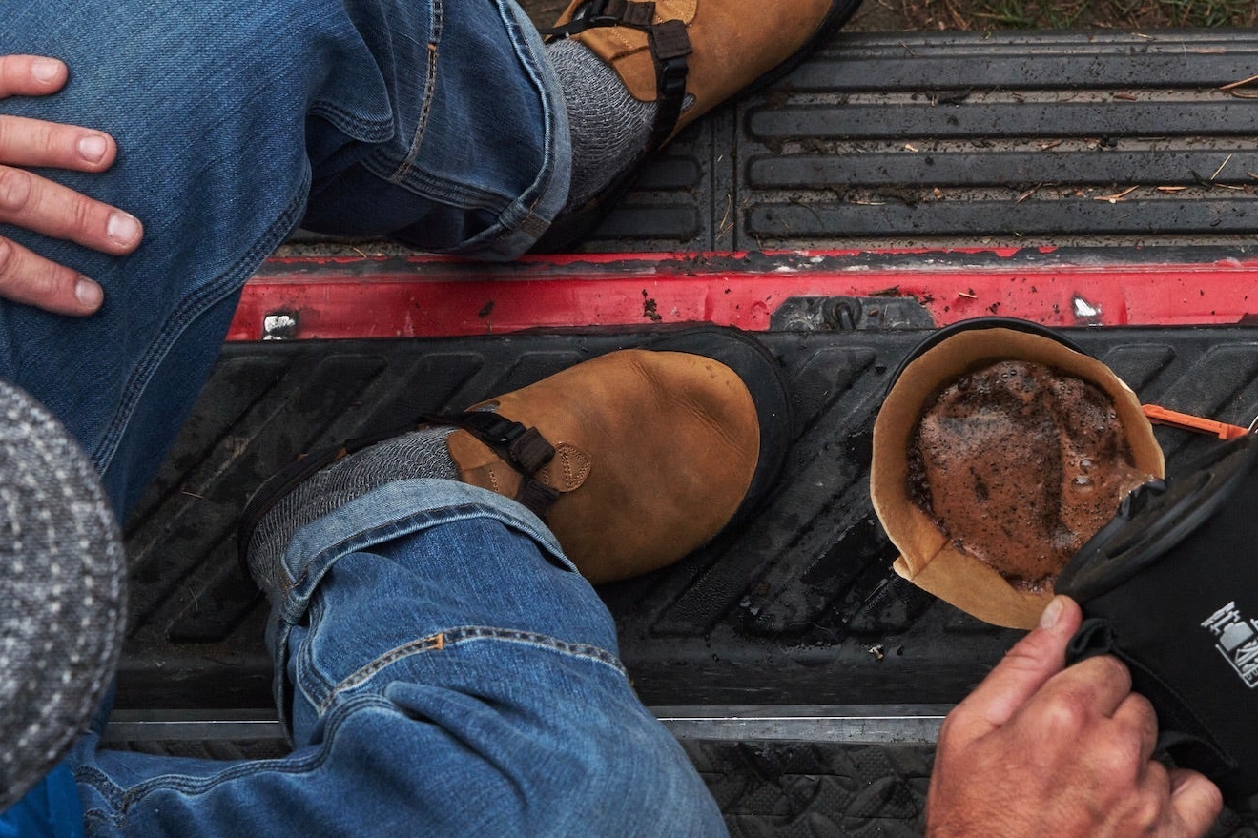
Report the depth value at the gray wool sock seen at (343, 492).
The depth of the gray wool sock seen at (343, 492) is 83.8 cm.
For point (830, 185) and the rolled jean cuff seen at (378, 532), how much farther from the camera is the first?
Measured from the camera, point (830, 185) sits behind the rolled jean cuff seen at (378, 532) by 14.5 cm.
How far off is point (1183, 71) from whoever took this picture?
The camera sees point (1183, 71) at a depth of 93.2 cm.
